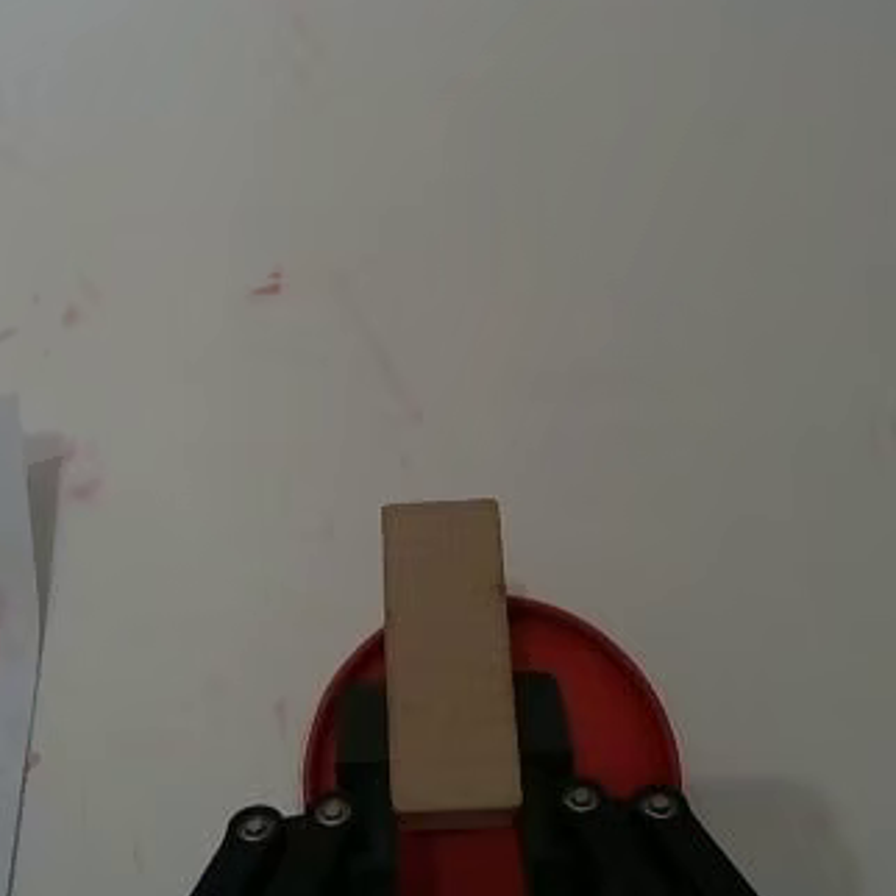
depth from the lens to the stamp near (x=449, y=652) Approximately 163 millimetres.
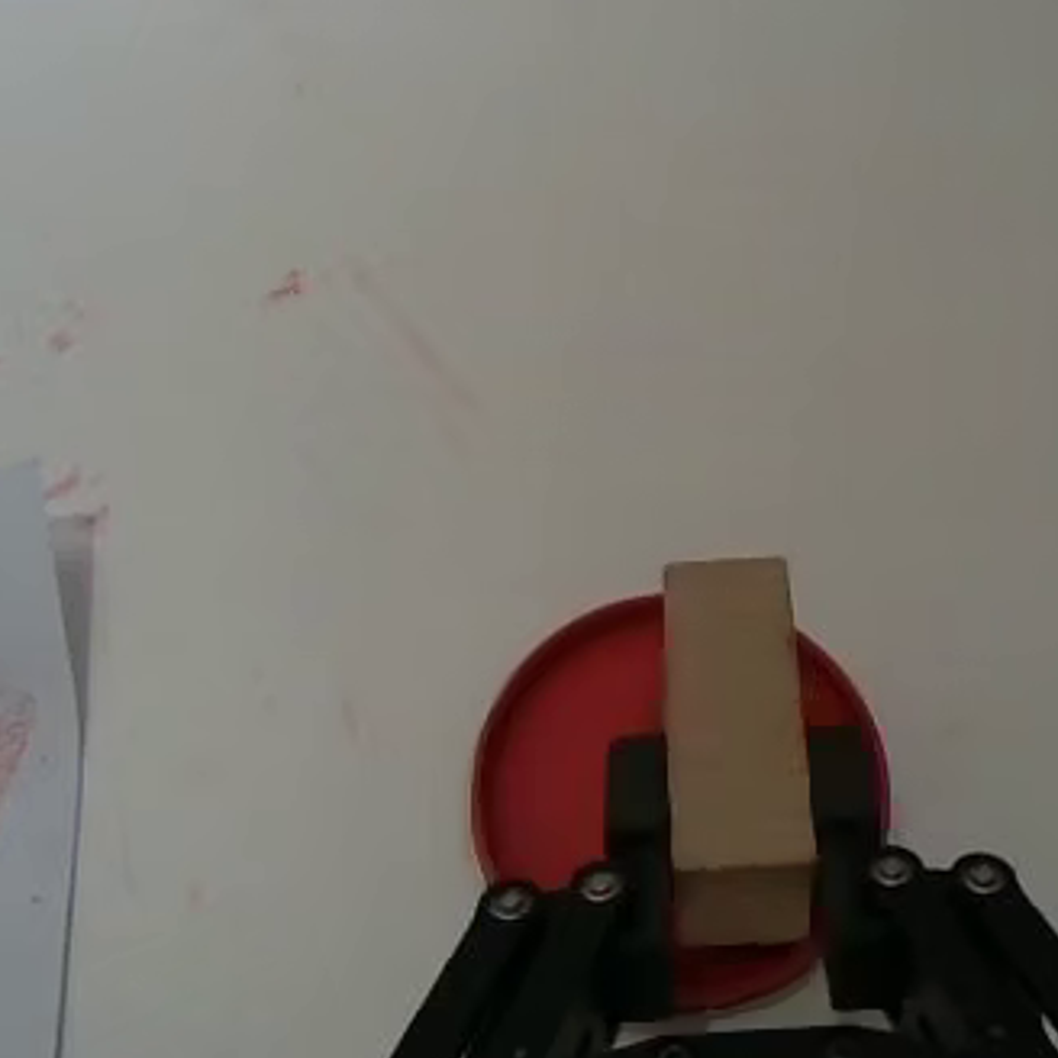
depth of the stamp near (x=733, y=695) Approximately 166 millimetres.
